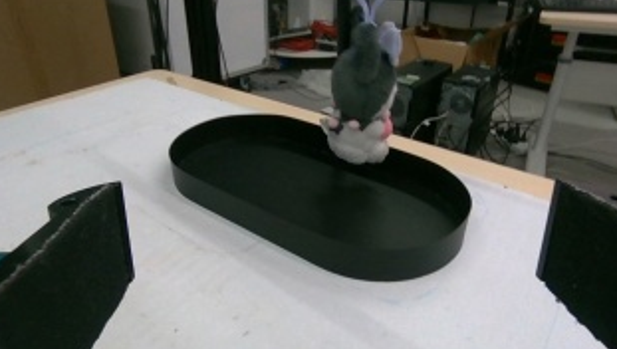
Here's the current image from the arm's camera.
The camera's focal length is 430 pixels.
line length the point at 183,312 to the small dark grey plush toy located at 360,96: 21.2 centimeters.
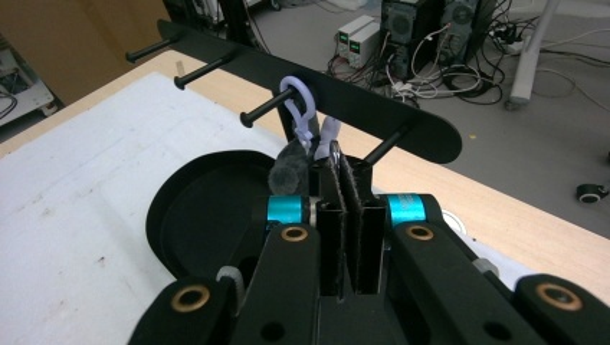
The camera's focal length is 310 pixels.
line length the small pale clip located at 330,131 to the lavender clip located at 297,101: 3.5 centimeters.
